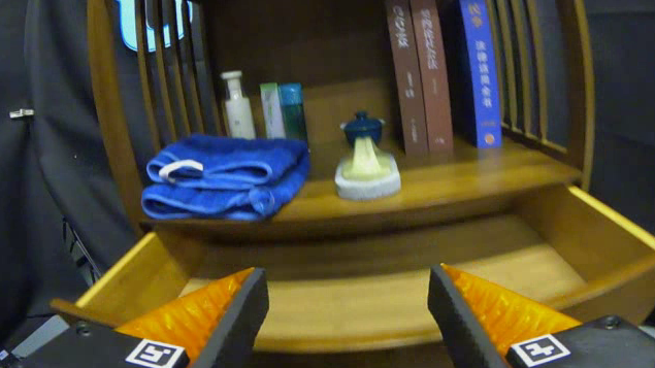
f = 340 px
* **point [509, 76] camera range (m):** 0.441
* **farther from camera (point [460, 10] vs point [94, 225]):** point [94, 225]
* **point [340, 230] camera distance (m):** 0.496
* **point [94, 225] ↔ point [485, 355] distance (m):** 1.510
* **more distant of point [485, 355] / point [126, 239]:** point [126, 239]
